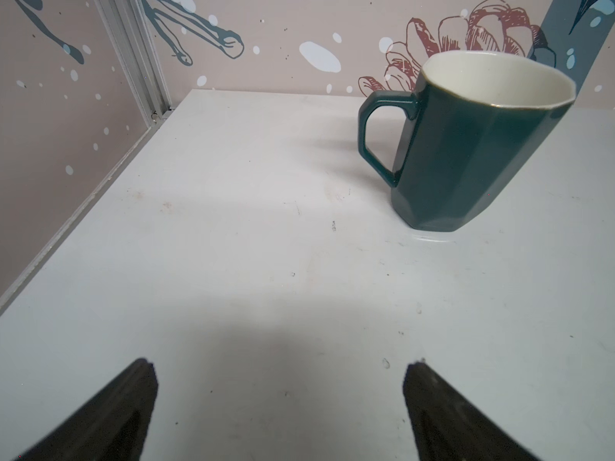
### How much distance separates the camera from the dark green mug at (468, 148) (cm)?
17.0

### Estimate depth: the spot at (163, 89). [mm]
409

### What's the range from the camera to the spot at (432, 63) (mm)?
193

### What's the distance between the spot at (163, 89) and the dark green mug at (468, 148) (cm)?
45.2

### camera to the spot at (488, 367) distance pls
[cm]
16.9

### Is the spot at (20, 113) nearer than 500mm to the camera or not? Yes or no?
Yes

